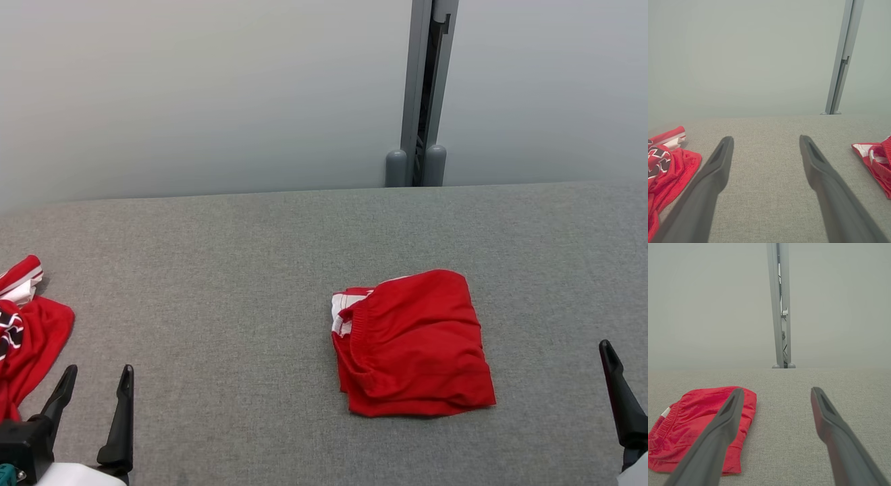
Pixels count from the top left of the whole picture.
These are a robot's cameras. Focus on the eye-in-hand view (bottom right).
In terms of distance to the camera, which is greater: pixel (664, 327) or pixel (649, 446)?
pixel (664, 327)

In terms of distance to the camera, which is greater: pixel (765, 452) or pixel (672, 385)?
pixel (672, 385)

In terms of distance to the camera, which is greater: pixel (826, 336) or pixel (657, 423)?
pixel (826, 336)

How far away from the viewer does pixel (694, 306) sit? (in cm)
74.3

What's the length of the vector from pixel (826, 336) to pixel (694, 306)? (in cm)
59.0

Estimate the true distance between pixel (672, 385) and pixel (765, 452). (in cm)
35.1

